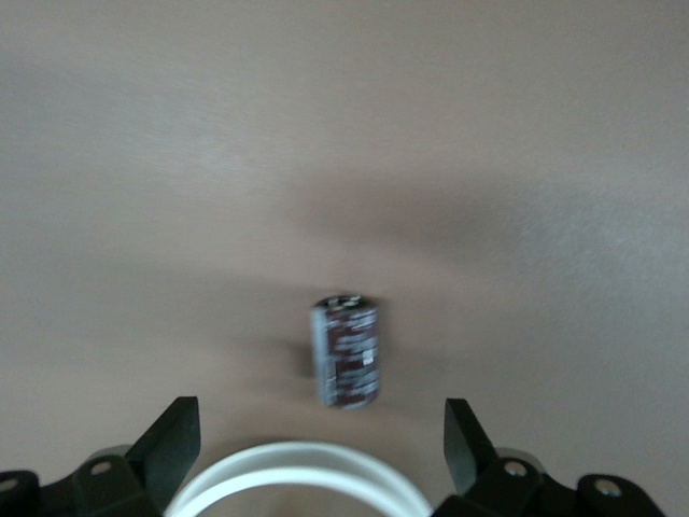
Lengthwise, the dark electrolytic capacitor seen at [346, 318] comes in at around 5.2 centimeters.
